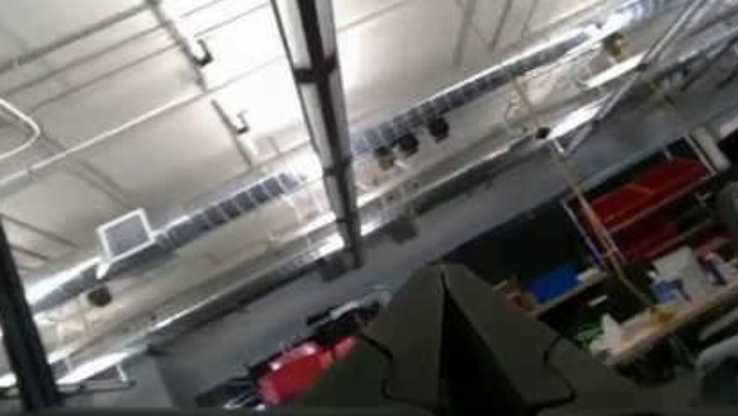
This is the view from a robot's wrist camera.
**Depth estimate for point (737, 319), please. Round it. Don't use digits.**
Two hundred nineteen centimetres.

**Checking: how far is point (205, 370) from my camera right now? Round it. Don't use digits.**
Five hundred five centimetres.

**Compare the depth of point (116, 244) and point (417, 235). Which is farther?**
Point (417, 235).

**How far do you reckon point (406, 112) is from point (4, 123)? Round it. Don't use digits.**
Two hundred fifty-six centimetres.

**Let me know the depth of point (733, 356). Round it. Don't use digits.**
One hundred eighty centimetres.

